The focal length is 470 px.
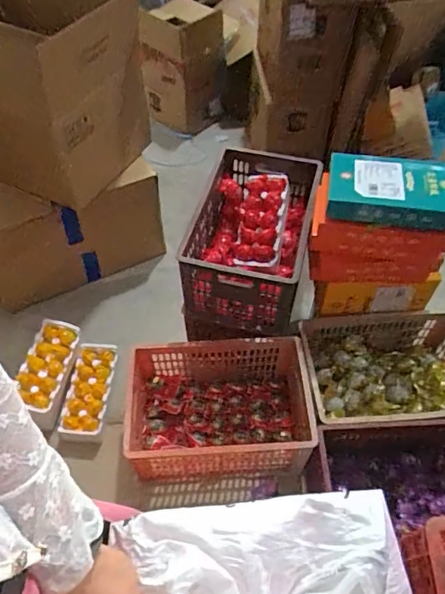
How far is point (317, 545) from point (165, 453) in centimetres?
64.3

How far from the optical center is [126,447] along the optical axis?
114.5 centimetres

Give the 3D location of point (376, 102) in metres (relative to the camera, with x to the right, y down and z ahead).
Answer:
(0.628, -0.796, 1.908)

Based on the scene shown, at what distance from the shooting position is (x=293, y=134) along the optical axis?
6.942 feet

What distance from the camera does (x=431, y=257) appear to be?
43.50 inches

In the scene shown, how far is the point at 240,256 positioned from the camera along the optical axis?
1371 mm

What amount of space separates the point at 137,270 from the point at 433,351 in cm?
107.5

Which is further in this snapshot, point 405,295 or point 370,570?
point 405,295

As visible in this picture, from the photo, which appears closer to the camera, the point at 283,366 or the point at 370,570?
the point at 370,570

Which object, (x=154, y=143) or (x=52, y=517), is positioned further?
(x=154, y=143)

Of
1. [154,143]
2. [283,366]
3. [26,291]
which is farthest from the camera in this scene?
[154,143]

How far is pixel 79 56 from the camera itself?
1138mm

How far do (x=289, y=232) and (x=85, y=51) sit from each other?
721 mm

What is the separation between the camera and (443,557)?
1.798 ft

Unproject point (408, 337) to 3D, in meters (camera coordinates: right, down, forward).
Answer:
(0.570, 0.125, 1.433)

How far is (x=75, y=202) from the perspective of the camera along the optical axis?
150.1cm

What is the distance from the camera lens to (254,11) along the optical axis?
171.5 cm

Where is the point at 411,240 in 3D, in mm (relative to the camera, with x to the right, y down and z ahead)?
(440, -131, 1085)

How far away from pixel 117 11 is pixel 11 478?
0.97 meters

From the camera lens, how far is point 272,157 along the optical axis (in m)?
1.39

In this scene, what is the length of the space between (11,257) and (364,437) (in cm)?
132.4

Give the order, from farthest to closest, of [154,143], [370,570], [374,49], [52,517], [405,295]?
[154,143], [374,49], [405,295], [370,570], [52,517]

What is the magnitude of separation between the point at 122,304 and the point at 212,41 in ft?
3.92
